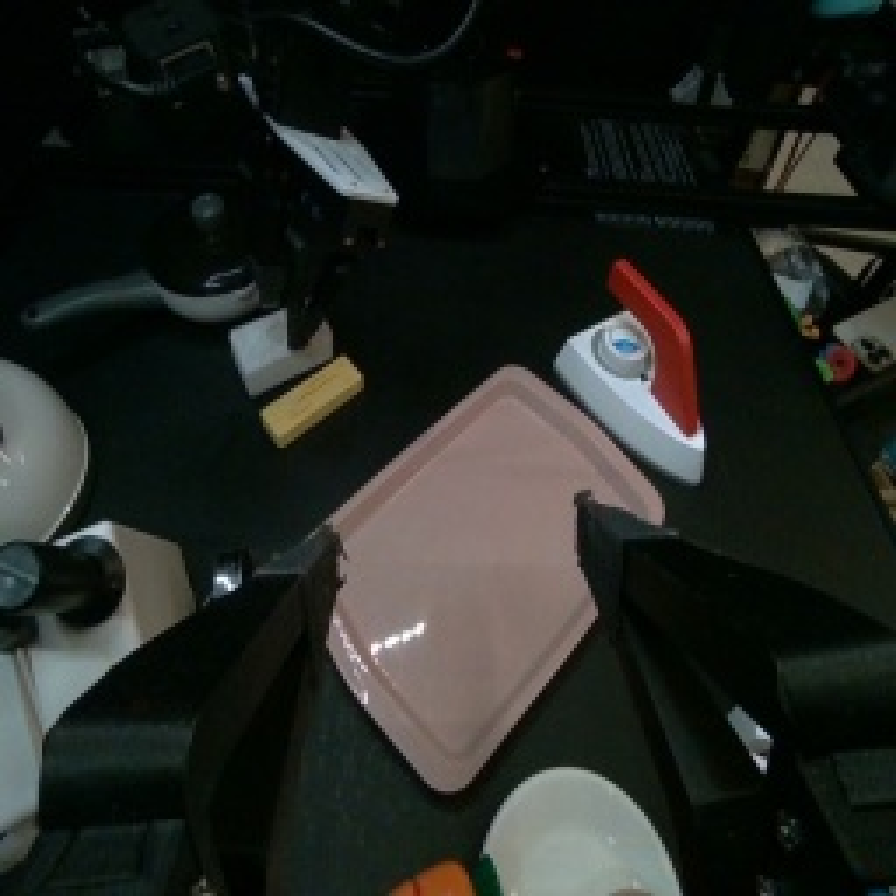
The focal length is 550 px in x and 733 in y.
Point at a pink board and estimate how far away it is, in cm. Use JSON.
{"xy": [491, 491], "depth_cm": 39.0}
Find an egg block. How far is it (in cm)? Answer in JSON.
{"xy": [309, 404], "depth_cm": 41.5}
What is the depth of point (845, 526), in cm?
39.3
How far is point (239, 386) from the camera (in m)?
0.43
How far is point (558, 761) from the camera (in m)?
0.30
